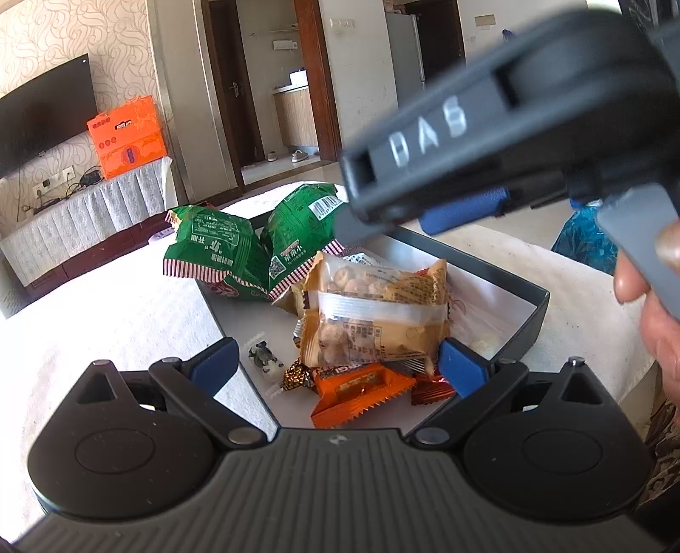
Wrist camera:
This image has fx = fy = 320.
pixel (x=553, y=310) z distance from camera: 7.9 in.
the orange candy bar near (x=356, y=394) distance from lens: 6.1 in.
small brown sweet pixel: (x=294, y=375)
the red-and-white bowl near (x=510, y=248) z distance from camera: No red-and-white bowl in view.
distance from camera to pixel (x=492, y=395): 2.9 in.
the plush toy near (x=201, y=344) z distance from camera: No plush toy visible.
